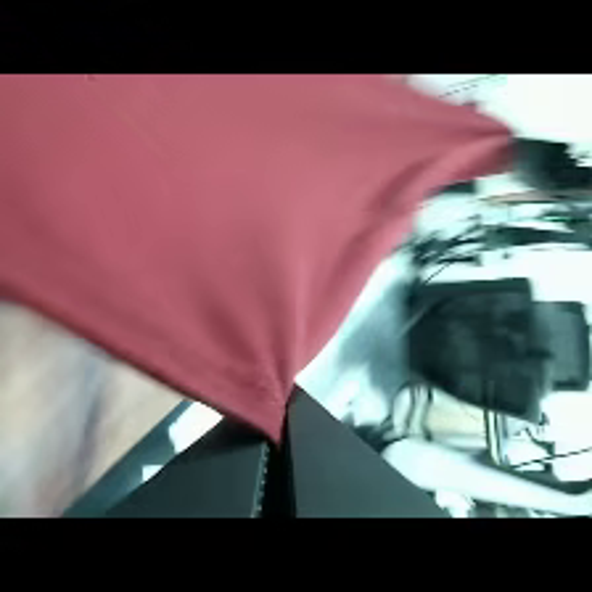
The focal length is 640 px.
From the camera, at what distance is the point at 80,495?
46.5cm
